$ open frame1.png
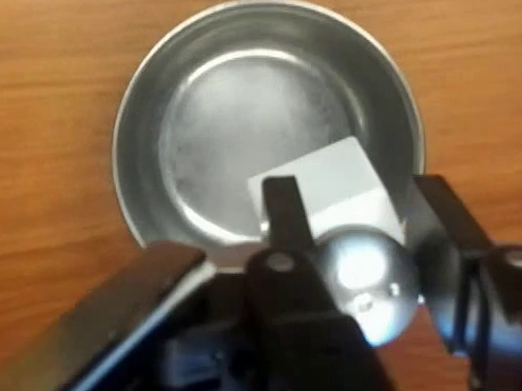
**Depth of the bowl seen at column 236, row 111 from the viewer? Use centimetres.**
~33.1 cm

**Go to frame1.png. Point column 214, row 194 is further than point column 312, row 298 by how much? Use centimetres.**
~22.2 cm

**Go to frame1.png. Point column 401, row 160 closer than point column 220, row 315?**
Nope

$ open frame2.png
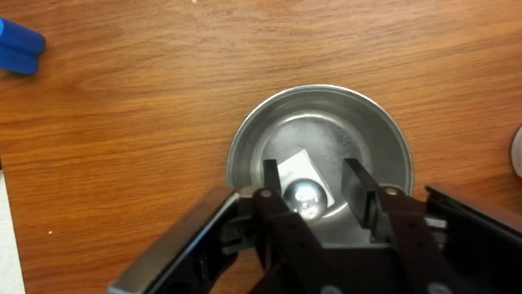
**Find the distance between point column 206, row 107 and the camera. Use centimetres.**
~24.6 cm

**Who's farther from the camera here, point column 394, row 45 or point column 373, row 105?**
Point column 394, row 45

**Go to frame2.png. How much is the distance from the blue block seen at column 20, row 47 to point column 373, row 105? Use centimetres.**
~26.2 cm

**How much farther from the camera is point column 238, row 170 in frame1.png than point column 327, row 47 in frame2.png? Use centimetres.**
10.1 cm

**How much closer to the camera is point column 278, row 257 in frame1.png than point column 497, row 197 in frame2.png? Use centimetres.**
10.9 cm

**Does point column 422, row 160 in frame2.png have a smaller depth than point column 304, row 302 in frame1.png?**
Nope

